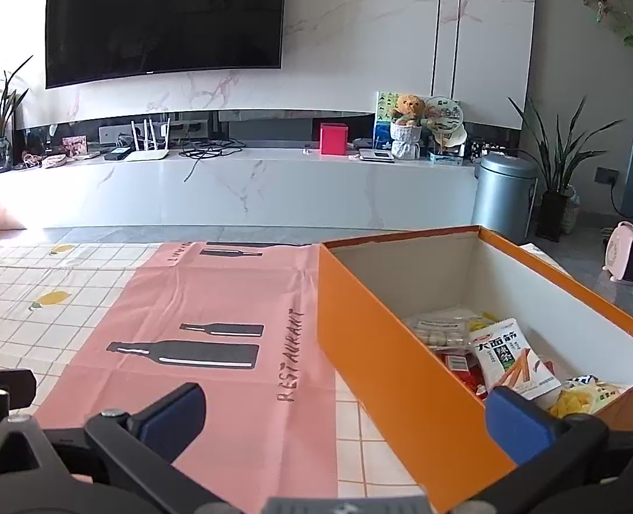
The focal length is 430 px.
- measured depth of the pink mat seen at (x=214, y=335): 489 millimetres.
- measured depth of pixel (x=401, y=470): 318 millimetres.
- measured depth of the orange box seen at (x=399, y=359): 311 millimetres.
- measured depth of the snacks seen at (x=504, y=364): 382 millimetres.
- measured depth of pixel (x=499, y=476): 211 millimetres.
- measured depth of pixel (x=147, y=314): 525 millimetres.
